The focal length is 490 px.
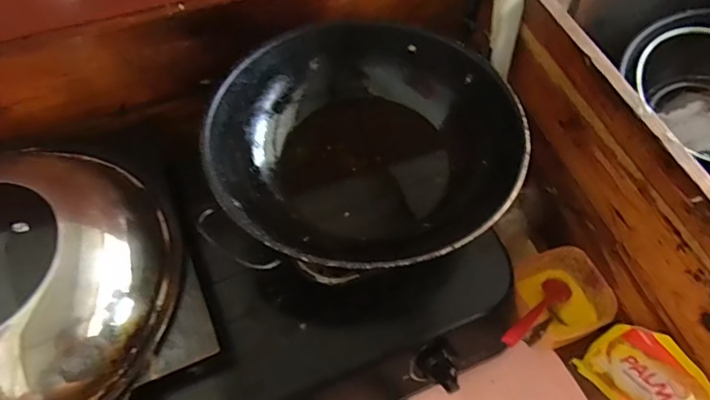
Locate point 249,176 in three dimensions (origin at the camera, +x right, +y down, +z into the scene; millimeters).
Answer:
(-111, -25, 515)

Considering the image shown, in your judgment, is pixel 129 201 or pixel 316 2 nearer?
pixel 129 201

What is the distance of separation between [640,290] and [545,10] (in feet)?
1.022

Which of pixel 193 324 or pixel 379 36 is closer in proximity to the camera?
pixel 193 324

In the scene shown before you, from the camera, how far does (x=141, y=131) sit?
0.514 metres

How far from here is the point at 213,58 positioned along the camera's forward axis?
601mm

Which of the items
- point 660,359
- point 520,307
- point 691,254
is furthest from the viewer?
point 520,307

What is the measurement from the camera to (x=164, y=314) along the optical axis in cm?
45.3

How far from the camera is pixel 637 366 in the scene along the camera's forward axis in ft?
1.681

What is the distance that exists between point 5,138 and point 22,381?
285mm

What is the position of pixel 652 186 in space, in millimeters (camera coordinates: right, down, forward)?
(274, -13, 454)

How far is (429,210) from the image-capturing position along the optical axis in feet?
1.718

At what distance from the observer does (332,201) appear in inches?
21.21

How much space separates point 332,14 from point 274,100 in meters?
0.160

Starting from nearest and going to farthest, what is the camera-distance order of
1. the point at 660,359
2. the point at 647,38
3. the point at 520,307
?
the point at 660,359
the point at 520,307
the point at 647,38

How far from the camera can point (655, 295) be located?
49.4 centimetres

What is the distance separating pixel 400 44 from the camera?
58.2cm

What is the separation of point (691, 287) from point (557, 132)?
21.1 centimetres

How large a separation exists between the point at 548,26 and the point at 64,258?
0.548m

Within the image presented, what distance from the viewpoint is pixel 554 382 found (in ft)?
1.865

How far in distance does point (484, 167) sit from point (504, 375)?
0.804ft

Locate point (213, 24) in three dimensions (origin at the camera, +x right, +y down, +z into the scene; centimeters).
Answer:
(-16.1, -20.0, 56.0)

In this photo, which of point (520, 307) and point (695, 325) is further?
point (520, 307)
